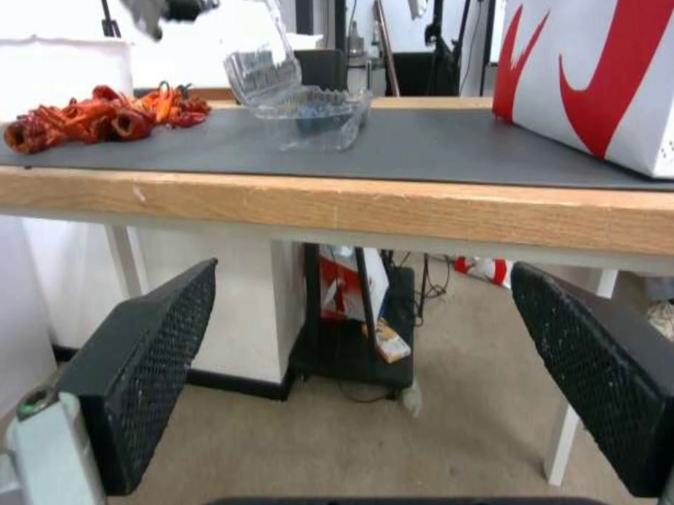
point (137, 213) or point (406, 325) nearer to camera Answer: point (137, 213)
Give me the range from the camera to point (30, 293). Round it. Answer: about 123 cm
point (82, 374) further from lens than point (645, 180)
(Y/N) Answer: N
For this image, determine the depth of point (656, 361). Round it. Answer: about 7 cm
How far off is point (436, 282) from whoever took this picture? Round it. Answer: about 177 cm
